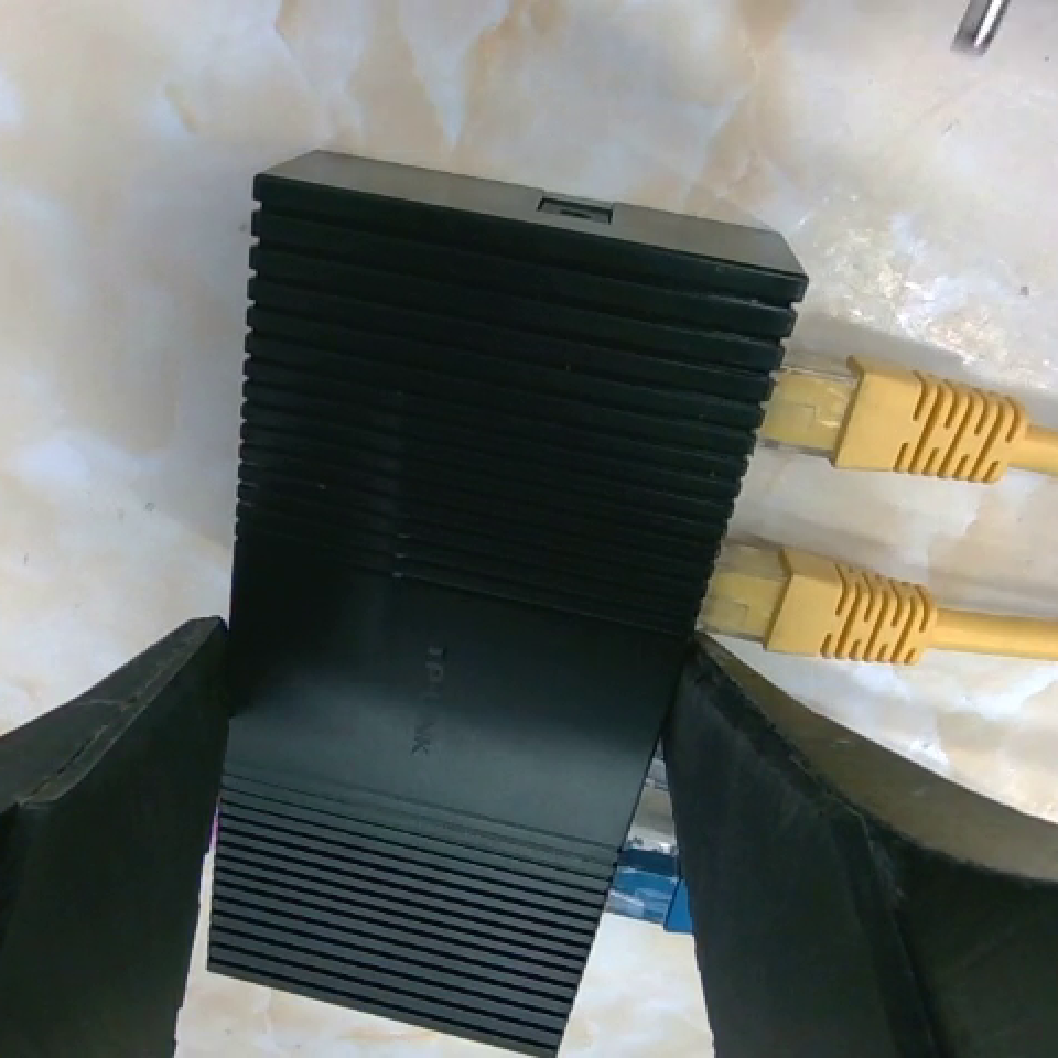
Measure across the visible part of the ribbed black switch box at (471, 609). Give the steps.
True size ≈ 6.3 cm
Edge pixels: (233, 566), (687, 649)
Size in pixels = √((687 − 233)² + (649 − 566)²) = 462 px
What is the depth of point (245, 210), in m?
0.141
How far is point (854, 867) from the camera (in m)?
0.075
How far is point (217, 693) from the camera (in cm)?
13.4
